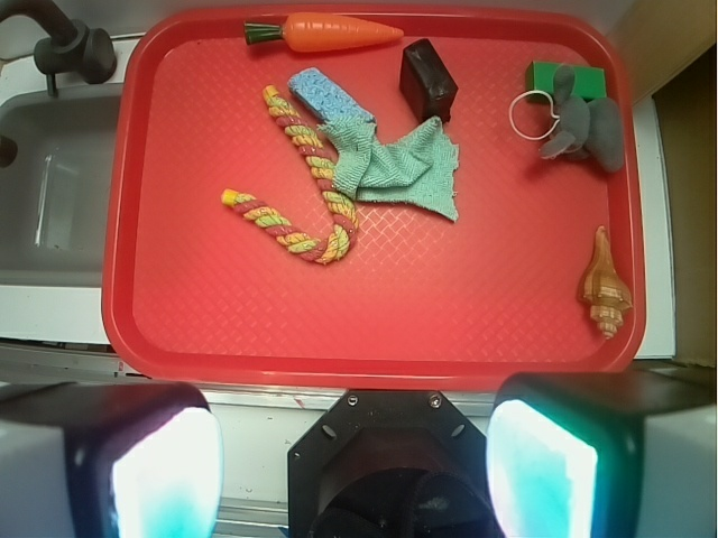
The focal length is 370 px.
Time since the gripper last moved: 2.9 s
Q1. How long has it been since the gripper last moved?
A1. 2.9 s

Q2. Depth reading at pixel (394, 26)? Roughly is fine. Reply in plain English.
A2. Somewhere near 32 cm.

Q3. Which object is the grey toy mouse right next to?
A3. The grey toy mouse is right next to the green block.

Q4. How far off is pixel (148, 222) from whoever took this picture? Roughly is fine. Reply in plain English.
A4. Maybe 31 cm.

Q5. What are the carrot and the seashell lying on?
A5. They are lying on a red plastic tray.

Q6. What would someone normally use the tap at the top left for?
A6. It is normally used for running water into the sink.

